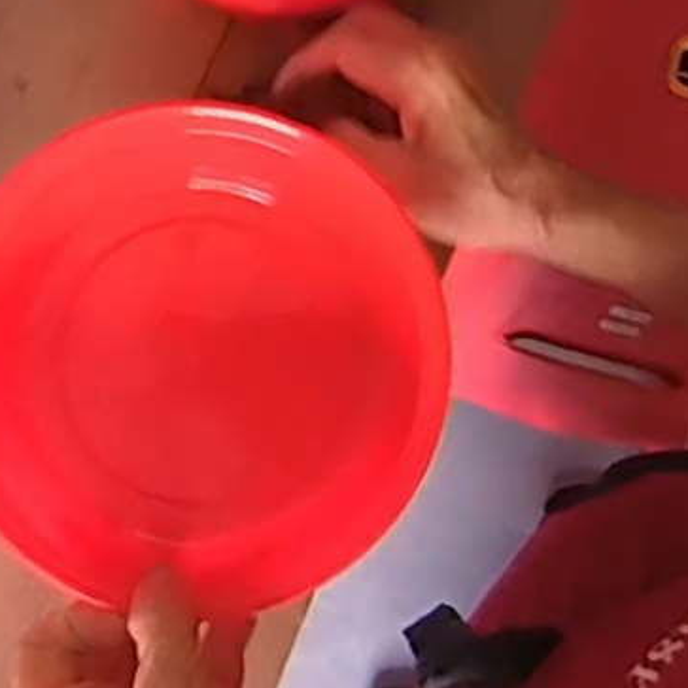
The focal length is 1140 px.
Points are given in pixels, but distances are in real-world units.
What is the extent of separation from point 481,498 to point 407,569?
4.81 inches

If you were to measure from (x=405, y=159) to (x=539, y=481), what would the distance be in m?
0.981

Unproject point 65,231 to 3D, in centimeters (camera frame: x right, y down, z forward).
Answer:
(-10.2, -4.1, 41.9)

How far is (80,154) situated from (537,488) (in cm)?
102.2

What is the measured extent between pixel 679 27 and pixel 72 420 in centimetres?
50.8

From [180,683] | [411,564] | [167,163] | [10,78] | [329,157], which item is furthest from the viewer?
[411,564]

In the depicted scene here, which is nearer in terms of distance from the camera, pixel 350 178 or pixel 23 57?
pixel 350 178

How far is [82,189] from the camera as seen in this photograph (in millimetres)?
422

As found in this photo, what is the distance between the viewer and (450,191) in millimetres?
429

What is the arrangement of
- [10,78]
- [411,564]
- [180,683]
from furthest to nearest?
[411,564] → [10,78] → [180,683]

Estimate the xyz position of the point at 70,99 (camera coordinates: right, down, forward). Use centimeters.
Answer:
(-12.4, -11.1, 51.7)

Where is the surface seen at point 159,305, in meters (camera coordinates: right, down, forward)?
(-0.071, -0.015, 0.438)

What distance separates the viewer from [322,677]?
4.104ft

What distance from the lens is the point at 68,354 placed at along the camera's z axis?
0.420 m

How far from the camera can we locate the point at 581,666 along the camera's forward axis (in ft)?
1.366

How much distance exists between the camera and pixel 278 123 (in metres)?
0.391

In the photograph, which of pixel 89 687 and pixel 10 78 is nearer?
pixel 89 687

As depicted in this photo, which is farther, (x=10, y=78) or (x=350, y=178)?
(x=10, y=78)

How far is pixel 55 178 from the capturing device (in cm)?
41.9

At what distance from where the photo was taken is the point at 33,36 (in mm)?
522

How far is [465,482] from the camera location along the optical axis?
1.356 meters

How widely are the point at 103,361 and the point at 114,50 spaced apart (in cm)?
17.0

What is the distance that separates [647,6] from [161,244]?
438mm
